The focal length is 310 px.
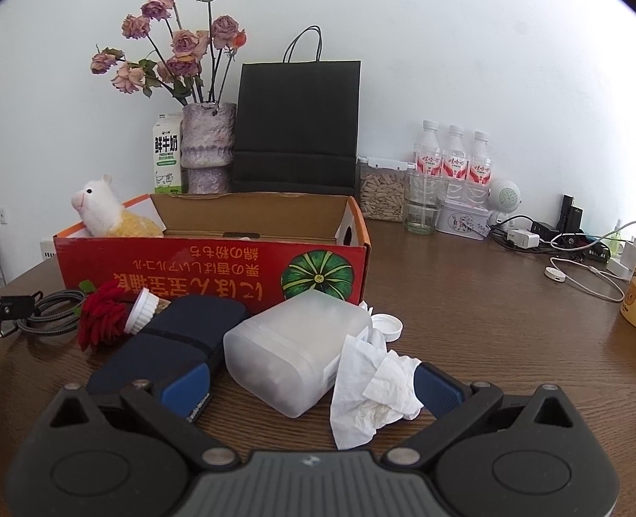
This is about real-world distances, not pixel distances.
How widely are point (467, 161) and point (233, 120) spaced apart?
0.528 m

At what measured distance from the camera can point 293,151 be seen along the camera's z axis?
61.3cm

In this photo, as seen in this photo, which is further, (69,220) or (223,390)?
(69,220)

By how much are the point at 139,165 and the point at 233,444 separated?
2.876 feet

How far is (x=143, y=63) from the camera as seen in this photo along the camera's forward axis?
1.714 ft

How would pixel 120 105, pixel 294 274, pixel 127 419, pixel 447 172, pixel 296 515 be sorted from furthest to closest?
pixel 120 105
pixel 447 172
pixel 294 274
pixel 127 419
pixel 296 515

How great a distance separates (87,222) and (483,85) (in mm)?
811

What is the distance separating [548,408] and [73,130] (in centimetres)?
124.1

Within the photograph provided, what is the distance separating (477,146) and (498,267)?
33.6 cm

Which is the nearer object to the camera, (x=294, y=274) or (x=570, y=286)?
(x=294, y=274)

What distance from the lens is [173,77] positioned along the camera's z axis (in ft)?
1.874

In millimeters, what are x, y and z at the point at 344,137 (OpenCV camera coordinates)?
(51, -237, 584)

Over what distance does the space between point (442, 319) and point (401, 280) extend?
89 mm

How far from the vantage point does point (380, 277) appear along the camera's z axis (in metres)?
0.370

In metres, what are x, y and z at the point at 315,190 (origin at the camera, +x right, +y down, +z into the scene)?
(-0.006, -0.138, 0.630)

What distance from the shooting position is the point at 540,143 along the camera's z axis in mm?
608

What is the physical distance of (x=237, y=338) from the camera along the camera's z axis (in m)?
0.177

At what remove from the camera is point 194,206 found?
1.542ft

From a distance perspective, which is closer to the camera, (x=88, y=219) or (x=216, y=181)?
(x=88, y=219)

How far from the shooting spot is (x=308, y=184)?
2.063 feet

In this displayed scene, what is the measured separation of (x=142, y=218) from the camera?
343 mm

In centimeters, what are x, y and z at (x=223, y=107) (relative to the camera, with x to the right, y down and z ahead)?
(-20.0, -33.1, 60.3)

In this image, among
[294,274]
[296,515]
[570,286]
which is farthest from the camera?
[570,286]
